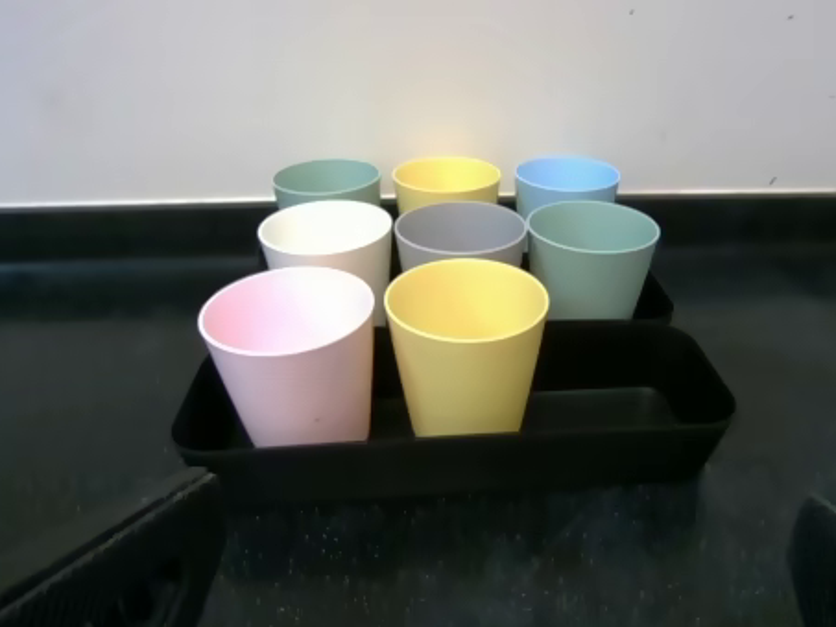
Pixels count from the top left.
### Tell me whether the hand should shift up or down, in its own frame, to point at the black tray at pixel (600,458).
down

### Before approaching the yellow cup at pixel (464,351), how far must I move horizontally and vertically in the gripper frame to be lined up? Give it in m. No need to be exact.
0.02 m to the left, 0.04 m down

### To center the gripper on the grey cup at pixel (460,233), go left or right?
left

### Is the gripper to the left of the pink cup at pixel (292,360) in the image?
no

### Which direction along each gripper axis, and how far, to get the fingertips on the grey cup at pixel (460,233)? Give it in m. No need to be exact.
0.03 m to the left, 0.04 m down, 0.30 m forward

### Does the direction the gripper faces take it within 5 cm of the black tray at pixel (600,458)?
no

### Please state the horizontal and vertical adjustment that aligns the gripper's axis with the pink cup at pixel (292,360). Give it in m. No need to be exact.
0.08 m to the left, 0.04 m down

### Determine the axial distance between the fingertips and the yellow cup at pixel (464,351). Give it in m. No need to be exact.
0.15 m

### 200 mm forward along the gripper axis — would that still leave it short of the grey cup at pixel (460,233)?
yes

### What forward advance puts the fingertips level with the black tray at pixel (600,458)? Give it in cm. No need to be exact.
16 cm

